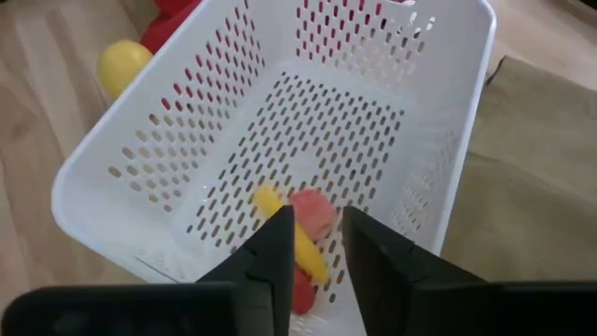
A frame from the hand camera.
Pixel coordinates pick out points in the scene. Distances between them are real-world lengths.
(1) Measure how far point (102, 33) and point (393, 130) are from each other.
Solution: From point (102, 33) to point (393, 130) it is 28.6 cm.
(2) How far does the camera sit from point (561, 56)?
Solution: The camera is separated from point (561, 56) by 25.0 cm.
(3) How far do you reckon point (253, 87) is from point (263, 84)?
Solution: The segment joining point (253, 87) and point (263, 84) has a length of 0.9 cm.
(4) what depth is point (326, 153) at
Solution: From where the picture was taken, point (326, 153) is about 21.5 cm away.
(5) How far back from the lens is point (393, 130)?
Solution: In this image, the depth of point (393, 130) is roughly 22.0 cm.
